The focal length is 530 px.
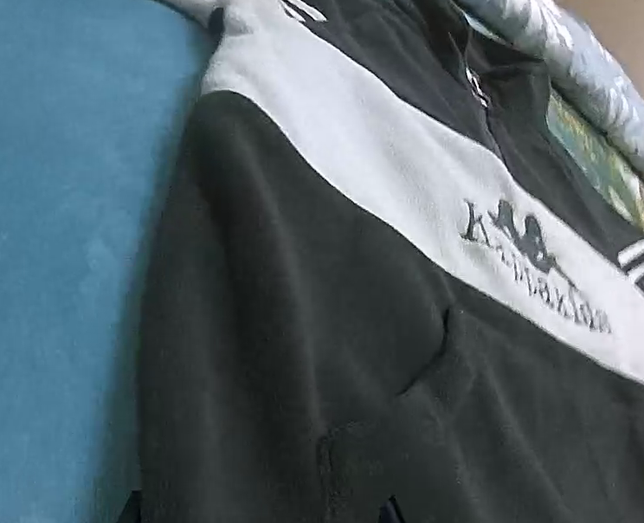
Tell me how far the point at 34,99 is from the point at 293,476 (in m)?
0.149

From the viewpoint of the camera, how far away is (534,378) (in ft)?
0.715

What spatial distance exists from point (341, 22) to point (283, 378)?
253mm

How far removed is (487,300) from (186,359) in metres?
0.145

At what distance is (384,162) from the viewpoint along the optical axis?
23.9cm

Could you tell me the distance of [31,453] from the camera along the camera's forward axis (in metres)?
0.103

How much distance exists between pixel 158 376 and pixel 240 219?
0.054 metres

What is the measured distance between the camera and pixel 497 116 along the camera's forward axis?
398 millimetres

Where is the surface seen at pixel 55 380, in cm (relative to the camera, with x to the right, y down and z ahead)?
(-6.5, 2.7, 11.6)

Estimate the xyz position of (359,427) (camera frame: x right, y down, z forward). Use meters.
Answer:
(0.011, 0.046, 0.142)

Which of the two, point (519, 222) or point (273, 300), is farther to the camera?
point (519, 222)

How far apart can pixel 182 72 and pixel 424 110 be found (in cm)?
14.7

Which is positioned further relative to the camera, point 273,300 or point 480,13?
point 480,13

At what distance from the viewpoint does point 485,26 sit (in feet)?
2.076

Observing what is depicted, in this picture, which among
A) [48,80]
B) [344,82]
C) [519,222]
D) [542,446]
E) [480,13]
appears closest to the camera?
[48,80]

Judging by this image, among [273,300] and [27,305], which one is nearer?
[27,305]

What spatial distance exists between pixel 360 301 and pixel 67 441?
9.9 cm

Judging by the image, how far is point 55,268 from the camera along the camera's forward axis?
0.432ft

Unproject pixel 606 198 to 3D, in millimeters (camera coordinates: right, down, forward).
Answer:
(337, -87, 566)

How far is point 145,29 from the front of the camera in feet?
0.711

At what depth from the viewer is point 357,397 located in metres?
0.150

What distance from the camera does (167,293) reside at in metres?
0.138

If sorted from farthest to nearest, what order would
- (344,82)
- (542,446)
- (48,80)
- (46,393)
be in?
(344,82), (542,446), (48,80), (46,393)
